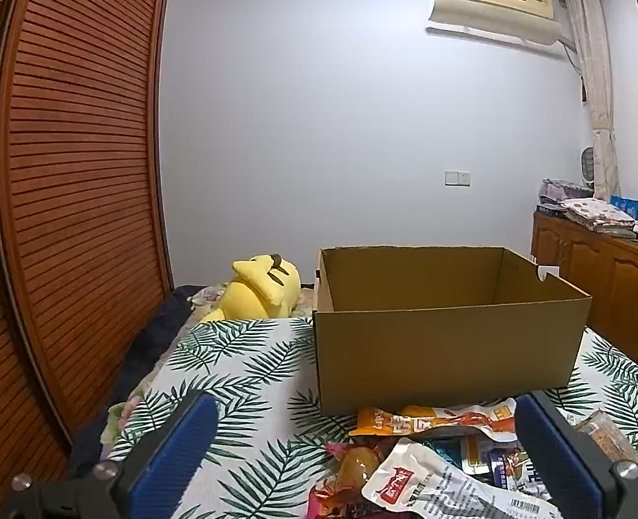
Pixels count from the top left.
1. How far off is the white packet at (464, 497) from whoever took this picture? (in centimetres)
20.0
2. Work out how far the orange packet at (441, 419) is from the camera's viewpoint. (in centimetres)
29.0
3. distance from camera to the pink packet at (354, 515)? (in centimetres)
21.7
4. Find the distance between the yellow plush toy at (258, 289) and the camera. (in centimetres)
106.3
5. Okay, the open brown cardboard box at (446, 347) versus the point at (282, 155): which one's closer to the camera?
open brown cardboard box at (446, 347)
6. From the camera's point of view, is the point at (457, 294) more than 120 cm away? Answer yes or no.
No
